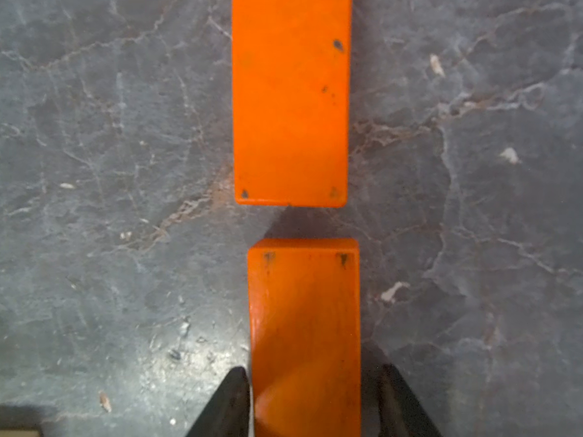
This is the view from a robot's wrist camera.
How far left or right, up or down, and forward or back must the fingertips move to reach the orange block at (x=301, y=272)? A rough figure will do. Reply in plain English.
About 0 cm to the left, 4 cm up and 0 cm forward.
